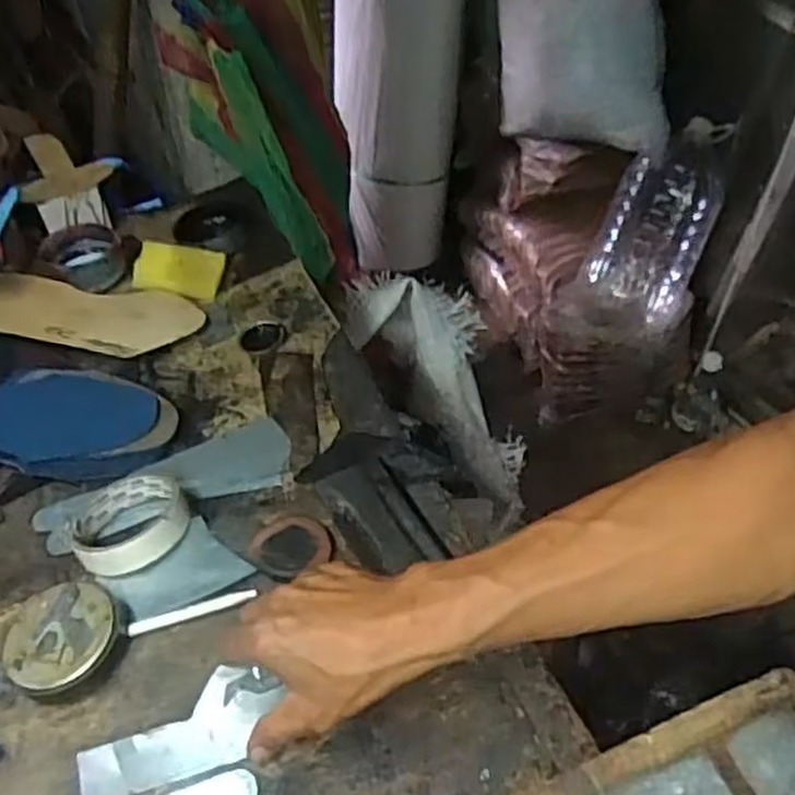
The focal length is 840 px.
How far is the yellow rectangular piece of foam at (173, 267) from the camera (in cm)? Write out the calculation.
Endpoints: (134, 262), (222, 279)
True size ≈ 8.9 cm
Size in pixels = sqrt((222 - 134)^2 + (279 - 262)^2) = 90 px
Distance = focal length * true size / size in pixels = 840 * 8.9 / 90 = 83.1 cm
